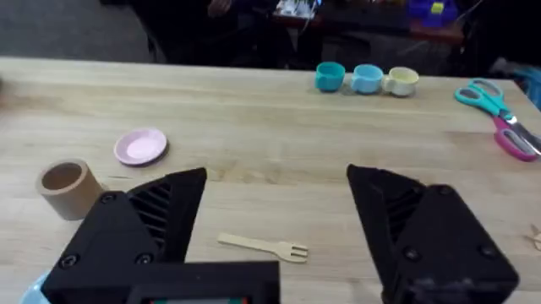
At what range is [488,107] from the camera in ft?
1.901

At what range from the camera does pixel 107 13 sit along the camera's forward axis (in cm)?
319.5

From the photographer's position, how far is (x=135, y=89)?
0.610 m

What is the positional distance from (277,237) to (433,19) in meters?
1.071

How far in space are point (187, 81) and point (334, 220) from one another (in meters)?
0.412

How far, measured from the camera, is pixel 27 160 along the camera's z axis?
0.474 metres

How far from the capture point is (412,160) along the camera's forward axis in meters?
0.501

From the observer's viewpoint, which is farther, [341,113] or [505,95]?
[505,95]

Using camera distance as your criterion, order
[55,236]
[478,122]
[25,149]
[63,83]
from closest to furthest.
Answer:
1. [55,236]
2. [25,149]
3. [478,122]
4. [63,83]

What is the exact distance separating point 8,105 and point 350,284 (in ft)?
2.153

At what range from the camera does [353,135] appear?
0.537 metres

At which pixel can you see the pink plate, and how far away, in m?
(140, 146), 0.494 m

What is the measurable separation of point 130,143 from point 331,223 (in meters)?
0.337

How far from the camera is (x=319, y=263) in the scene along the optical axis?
37.5cm

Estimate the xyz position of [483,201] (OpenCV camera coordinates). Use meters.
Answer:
(0.303, 0.078, 0.447)

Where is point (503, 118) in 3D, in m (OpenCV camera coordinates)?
(0.422, -0.053, 0.567)

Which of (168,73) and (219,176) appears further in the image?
(168,73)

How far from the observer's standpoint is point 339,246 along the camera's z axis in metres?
0.392
